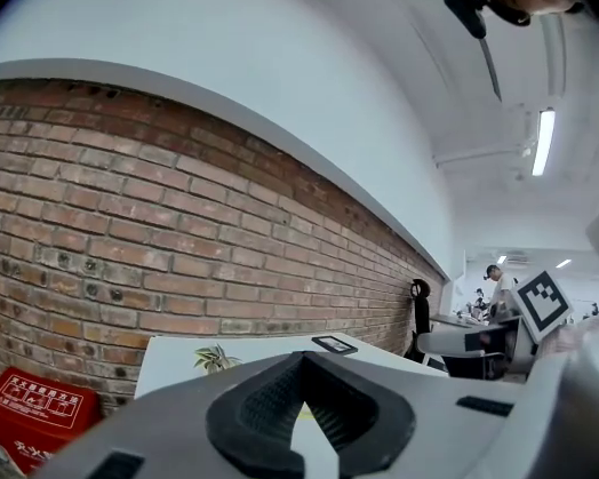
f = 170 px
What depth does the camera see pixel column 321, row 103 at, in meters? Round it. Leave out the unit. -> 0.62
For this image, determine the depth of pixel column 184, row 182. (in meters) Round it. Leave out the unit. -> 0.45
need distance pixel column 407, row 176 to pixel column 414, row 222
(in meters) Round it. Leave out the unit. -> 0.34
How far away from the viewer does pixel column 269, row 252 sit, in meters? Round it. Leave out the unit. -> 0.60
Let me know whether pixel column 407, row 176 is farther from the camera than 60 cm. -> Yes
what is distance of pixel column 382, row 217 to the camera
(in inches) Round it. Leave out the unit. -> 38
